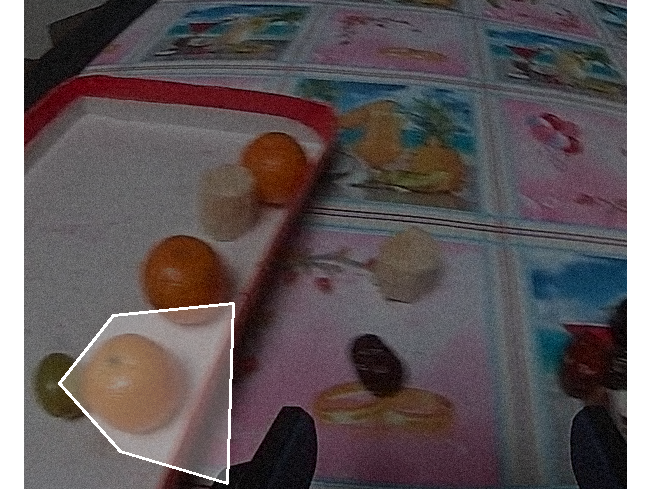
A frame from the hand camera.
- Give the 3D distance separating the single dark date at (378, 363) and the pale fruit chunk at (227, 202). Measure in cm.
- 10.2 centimeters
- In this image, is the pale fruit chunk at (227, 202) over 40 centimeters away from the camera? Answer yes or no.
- No.
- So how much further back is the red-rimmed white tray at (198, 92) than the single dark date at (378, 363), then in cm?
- It's 11.7 centimeters deeper.
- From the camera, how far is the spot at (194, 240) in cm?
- The camera is 21.5 centimeters from the spot at (194, 240).
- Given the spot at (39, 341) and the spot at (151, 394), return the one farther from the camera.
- It's the spot at (39, 341).
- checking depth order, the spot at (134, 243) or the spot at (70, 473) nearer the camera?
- I'd say the spot at (70, 473).
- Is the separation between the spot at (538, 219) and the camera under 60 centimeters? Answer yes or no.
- Yes.
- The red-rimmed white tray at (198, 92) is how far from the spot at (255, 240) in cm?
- It's about 11.7 centimeters.
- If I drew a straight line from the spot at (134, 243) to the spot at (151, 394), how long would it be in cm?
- Roughly 10.3 centimeters in a straight line.
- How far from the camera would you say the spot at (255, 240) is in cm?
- The depth is 25.5 centimeters.
